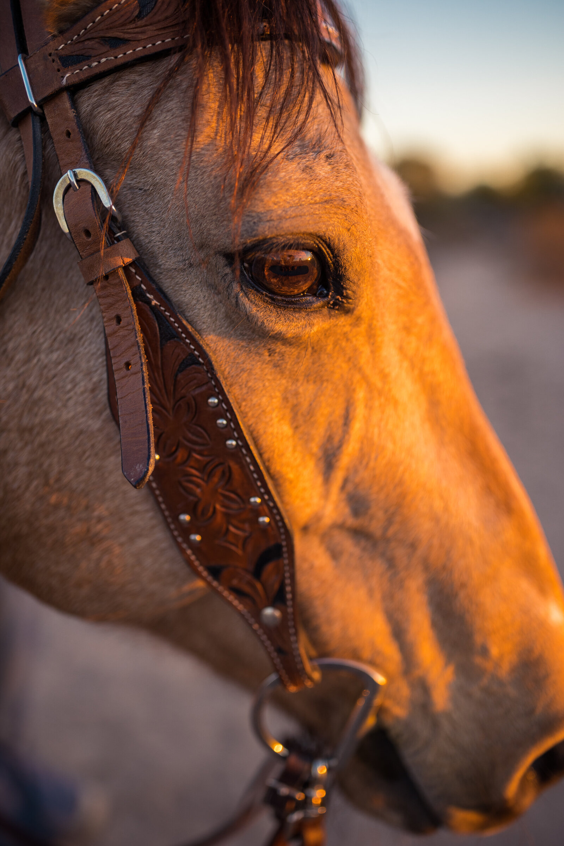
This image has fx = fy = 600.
Give me the width of the floral tooled leather at [217, 481], please. (in inches) Digits only. 2.3
Please tell me how long the floral tooled leather at [217, 481] is. (in inches) Digits only. 9.8
For my lab report, what is the width of the silver buckle at [74, 185]? (in inches) Digits only. 1.3
